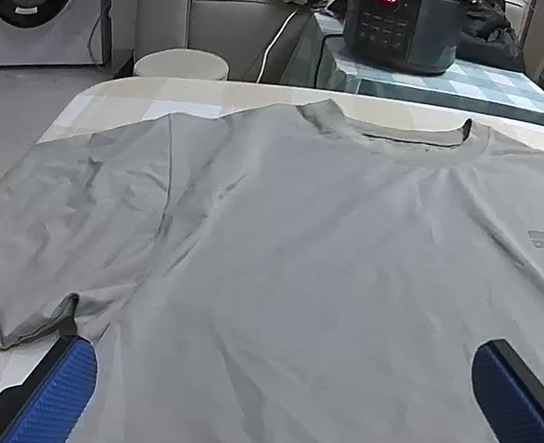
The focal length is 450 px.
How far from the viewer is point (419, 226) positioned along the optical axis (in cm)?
37.9

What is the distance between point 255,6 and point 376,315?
57.11 inches

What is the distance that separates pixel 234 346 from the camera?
0.266 m

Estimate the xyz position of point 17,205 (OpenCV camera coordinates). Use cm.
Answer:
(-22.2, -1.3, 34.9)

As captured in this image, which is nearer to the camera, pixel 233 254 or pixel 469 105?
pixel 233 254

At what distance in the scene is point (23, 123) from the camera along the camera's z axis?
144.5cm

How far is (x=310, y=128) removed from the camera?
505 millimetres

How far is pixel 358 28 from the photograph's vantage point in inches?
39.46

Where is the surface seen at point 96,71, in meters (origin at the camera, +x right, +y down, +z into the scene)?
(-0.782, -0.662, 1.819)

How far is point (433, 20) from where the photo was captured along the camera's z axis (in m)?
0.919

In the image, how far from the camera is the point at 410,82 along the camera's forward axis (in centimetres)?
97.6

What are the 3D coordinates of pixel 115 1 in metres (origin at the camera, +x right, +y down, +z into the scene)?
(-0.671, -0.927, 1.666)

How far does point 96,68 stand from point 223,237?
71.70 inches

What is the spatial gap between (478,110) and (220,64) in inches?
33.04

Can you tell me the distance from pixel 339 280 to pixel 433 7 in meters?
0.845

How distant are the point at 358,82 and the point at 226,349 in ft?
2.676

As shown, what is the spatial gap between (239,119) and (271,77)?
1191 millimetres

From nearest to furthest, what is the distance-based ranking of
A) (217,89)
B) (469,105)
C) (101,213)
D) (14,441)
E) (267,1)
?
(14,441) → (101,213) → (217,89) → (469,105) → (267,1)

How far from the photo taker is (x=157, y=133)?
18.35 inches

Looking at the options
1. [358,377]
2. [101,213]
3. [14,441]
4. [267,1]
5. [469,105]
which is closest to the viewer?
[14,441]

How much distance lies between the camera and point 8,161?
1.264 m

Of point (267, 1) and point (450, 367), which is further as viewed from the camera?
point (267, 1)

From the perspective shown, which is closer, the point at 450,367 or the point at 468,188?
the point at 450,367
